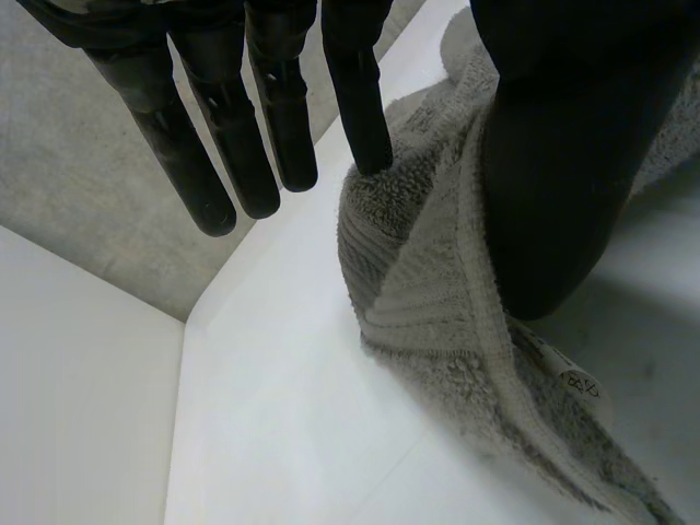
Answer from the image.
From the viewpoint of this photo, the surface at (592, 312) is 14.8 centimeters away.
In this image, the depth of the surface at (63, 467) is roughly 32.9 centimeters.
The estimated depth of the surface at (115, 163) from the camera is 59.4 centimeters.
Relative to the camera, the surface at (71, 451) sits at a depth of 34.6 centimeters.
